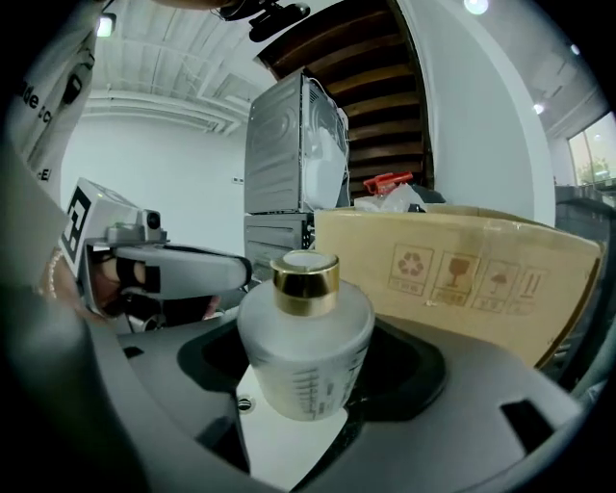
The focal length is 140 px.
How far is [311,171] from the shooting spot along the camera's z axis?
628 mm

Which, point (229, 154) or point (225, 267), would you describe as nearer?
point (225, 267)

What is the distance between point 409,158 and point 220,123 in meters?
2.554

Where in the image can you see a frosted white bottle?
[305,338]

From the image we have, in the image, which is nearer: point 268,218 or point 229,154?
point 268,218

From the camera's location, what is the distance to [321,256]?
0.065 metres

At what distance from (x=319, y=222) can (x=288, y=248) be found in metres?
0.459

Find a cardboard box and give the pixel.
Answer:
[461, 279]

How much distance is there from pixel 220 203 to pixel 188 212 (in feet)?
1.671

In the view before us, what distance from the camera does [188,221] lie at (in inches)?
65.71

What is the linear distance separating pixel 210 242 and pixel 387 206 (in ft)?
7.601

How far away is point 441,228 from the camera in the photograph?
13.7 cm

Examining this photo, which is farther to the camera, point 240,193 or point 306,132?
point 240,193

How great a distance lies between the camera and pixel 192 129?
1.435m

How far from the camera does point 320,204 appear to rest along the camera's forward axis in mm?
686

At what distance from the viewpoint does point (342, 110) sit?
83.7 centimetres

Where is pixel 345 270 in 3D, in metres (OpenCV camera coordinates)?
(0.061, 0.044, 0.241)

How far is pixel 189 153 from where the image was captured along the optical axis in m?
1.506

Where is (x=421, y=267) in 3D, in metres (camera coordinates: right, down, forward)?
(0.144, 0.030, 0.161)
